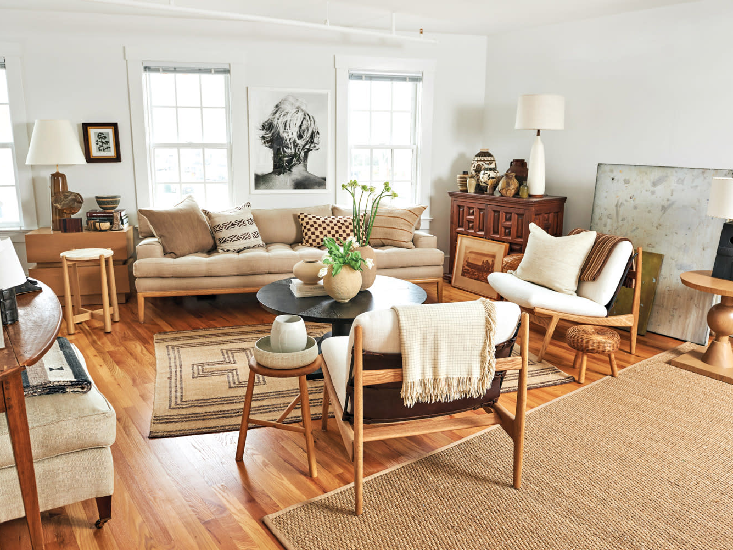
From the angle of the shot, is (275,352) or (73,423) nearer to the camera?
(73,423)

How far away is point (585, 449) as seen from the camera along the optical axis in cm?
274

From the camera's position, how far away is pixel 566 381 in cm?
355

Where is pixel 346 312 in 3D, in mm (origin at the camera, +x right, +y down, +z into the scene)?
(-112, 207, 3150)

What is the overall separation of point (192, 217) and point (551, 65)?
3659 mm

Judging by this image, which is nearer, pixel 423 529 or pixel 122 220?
pixel 423 529

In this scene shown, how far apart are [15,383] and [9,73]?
445 centimetres

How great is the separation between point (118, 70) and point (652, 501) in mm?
5267

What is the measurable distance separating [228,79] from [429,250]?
252cm

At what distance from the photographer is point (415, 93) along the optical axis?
6087mm

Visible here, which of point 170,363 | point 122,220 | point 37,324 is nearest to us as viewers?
point 37,324

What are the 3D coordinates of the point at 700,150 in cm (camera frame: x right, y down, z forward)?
(256, -95, 430)

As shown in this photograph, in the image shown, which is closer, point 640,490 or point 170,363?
point 640,490

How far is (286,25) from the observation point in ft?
16.9

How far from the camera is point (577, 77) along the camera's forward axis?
5.19 metres

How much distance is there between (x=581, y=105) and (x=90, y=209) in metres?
4.64

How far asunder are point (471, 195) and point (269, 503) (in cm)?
402

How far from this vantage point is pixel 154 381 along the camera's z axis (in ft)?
11.4

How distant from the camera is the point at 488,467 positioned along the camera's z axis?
2.58 metres

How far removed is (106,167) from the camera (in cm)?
532

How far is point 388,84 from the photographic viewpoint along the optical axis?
5986mm

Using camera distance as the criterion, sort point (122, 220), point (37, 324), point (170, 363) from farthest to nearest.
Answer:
1. point (122, 220)
2. point (170, 363)
3. point (37, 324)

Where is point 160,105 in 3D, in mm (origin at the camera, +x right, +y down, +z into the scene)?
(-1961, -1613, 5417)
